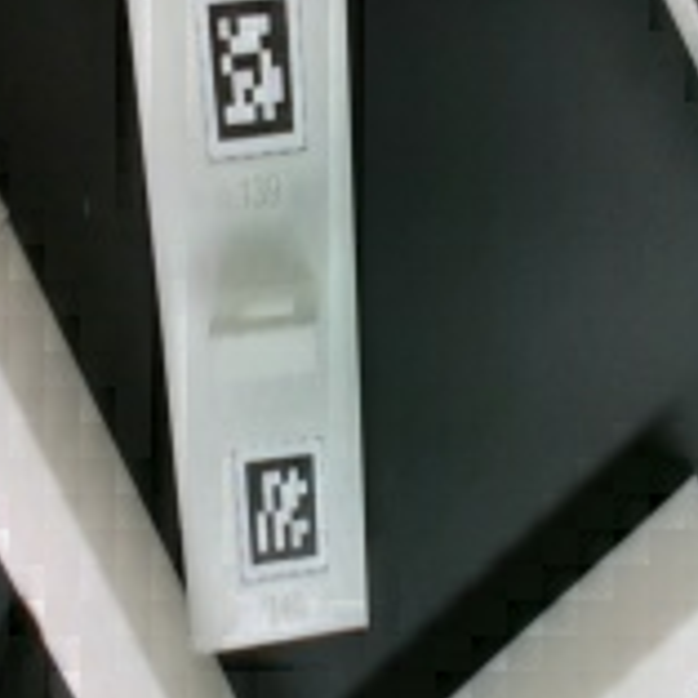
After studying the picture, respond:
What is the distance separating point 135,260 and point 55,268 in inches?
0.87

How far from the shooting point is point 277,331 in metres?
0.177

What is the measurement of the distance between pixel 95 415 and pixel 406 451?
0.093 m

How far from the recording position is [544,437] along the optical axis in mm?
222

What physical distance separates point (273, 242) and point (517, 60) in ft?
0.243

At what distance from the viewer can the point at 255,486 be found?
0.208m

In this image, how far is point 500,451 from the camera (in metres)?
0.222

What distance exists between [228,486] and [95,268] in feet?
0.169

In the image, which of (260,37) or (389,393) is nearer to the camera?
(260,37)

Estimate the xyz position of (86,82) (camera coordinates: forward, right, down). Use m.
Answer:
(0.190, -0.070, -0.040)

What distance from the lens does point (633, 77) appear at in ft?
0.646

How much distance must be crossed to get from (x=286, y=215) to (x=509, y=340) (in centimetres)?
7.3

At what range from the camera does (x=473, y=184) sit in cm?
20.2

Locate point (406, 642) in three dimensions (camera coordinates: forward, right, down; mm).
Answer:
(237, 19, 55)

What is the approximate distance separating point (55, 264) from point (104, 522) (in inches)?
1.70

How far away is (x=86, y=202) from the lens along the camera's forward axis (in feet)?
0.648

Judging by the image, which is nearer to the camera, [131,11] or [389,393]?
[131,11]

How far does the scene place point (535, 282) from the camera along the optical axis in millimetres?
210

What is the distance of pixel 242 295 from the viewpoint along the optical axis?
0.192m

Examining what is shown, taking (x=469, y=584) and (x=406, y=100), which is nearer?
(x=406, y=100)

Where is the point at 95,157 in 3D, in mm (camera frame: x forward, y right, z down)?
(195, -69, -30)
